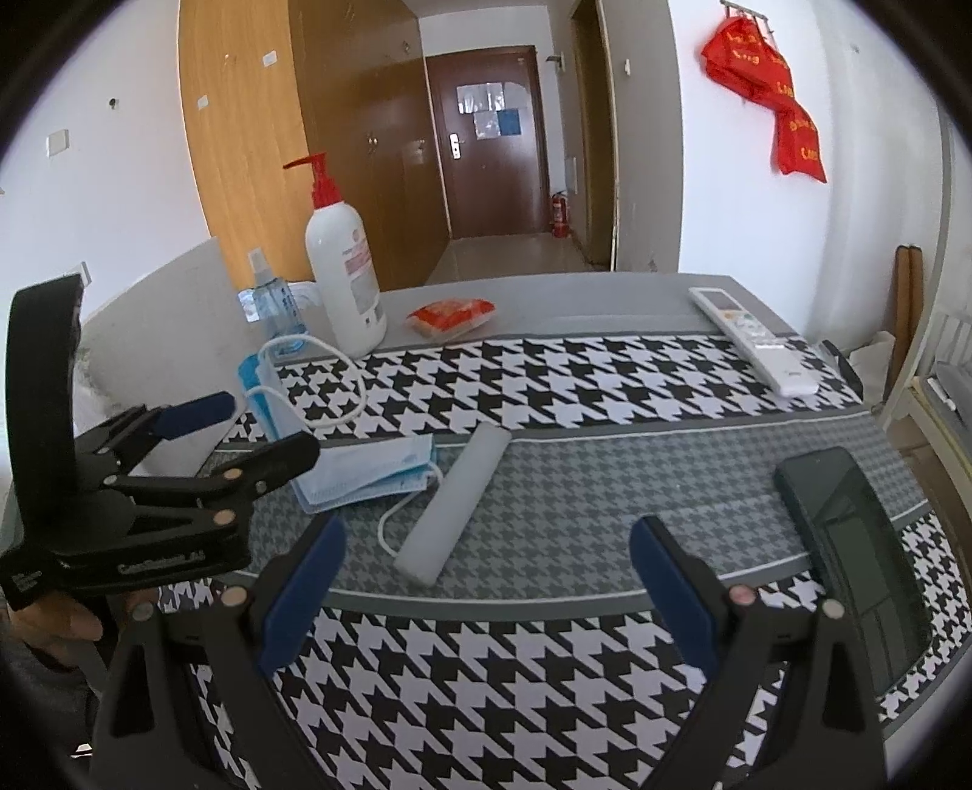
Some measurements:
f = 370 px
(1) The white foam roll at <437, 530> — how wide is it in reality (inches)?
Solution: 0.8
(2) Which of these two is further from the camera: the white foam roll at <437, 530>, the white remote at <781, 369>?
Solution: white remote
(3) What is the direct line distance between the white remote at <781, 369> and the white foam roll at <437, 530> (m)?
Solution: 0.284
